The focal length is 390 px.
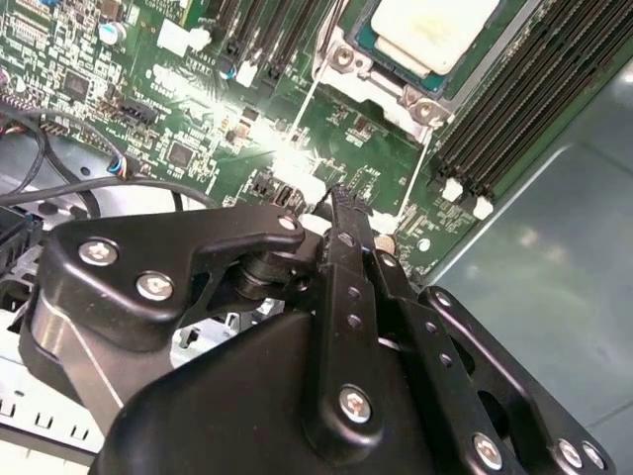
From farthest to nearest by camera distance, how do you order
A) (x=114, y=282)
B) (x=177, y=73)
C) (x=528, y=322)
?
(x=177, y=73) → (x=528, y=322) → (x=114, y=282)

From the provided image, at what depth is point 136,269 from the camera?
0.07 m

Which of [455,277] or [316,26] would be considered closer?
[316,26]

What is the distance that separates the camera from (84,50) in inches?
7.26

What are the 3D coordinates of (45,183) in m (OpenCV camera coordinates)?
(-0.155, -0.030, 0.224)

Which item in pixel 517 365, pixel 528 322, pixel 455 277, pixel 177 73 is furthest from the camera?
pixel 455 277

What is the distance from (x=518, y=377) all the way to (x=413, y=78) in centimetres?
13.6

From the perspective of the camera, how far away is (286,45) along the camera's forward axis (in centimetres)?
17.8

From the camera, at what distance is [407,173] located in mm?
212

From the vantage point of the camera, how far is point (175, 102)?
0.20 m

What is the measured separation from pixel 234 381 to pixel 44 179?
22.0 cm

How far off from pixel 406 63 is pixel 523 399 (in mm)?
143

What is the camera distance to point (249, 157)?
0.21 metres

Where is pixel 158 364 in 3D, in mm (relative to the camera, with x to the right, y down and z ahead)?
(-27, 22, 67)

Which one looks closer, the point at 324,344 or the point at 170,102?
the point at 324,344

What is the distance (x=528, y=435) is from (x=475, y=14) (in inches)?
6.29

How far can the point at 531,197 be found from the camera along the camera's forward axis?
0.652 feet

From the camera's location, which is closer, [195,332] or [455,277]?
[195,332]

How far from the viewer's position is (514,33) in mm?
173

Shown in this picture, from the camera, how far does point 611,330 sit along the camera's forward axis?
13.4cm

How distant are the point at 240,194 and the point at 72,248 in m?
0.16

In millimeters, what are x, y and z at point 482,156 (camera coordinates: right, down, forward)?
(86, -41, 202)

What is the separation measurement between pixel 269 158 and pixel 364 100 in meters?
0.06
